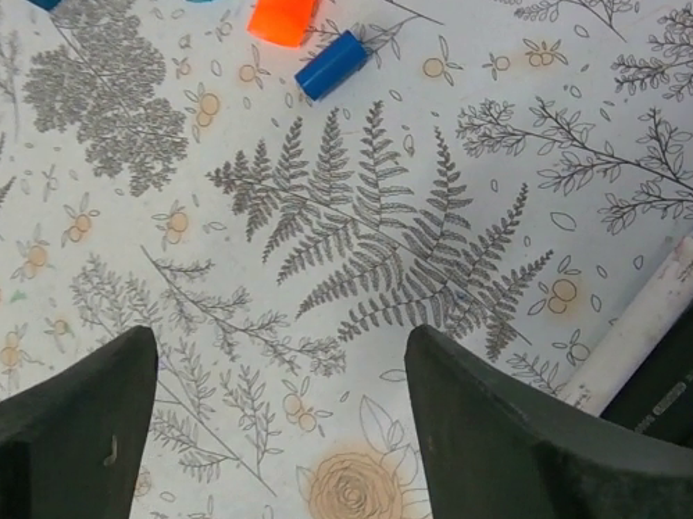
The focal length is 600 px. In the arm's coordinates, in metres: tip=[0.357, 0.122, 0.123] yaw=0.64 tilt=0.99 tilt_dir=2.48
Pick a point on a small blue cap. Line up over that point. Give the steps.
Small blue cap: pixel (328, 70)
Spot straight below the gripper: (390, 322)
Offset right in the image ≈ -0.021 m
Offset up in the image ≈ 0.109 m
Image right, in the arm's axes = (cos(yaw), sin(yaw)) = (cos(0.64), sin(0.64)) = (0.802, 0.597)
Image up, in the arm's axes = (-sin(yaw), cos(yaw)) = (-0.597, 0.802)
Move = offset right × image right + offset up × image up = -0.021 × (0.802, 0.597) + 0.109 × (-0.597, 0.802) = (-0.082, 0.075) m
New position = tip + move = (0.357, 0.122) + (-0.082, 0.075) = (0.275, 0.197) m
Length of the move = √((-0.082)² + 0.075²) = 0.111 m
Lined up before the move (within 0.02 m)? 0.111 ≥ 0.02, so no
